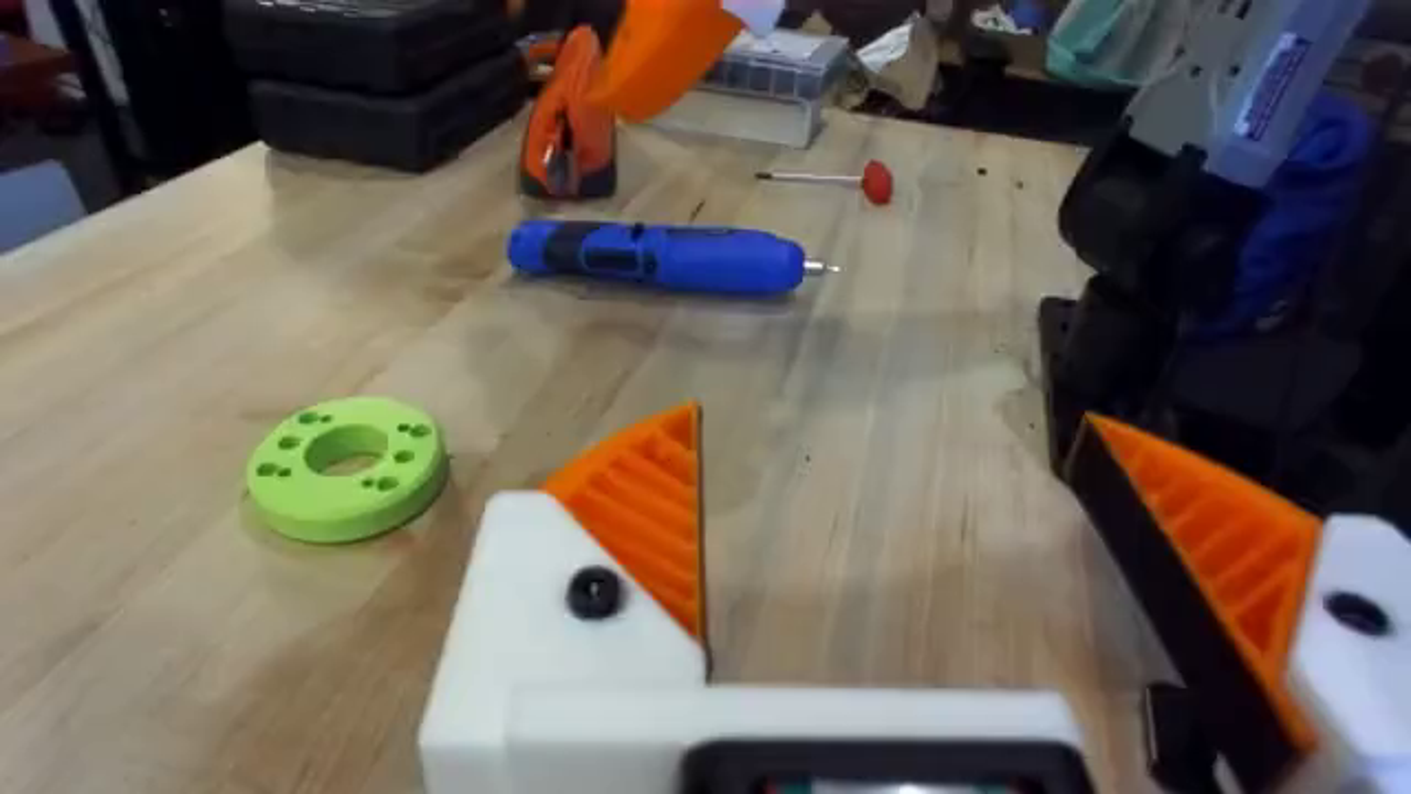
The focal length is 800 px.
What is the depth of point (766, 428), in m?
0.450
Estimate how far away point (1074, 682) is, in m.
0.329
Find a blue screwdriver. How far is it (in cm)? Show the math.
Pixel: (658, 256)
Edges: (511, 239), (804, 269)
Size in pixels = √((804 − 511)² + (269 − 239)²) = 295 px
Physical size ≈ 20.2 cm
Depth = focal length × physical size / size in pixels = 800 × 20.2 / 295 = 54.8 cm
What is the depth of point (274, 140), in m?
0.716
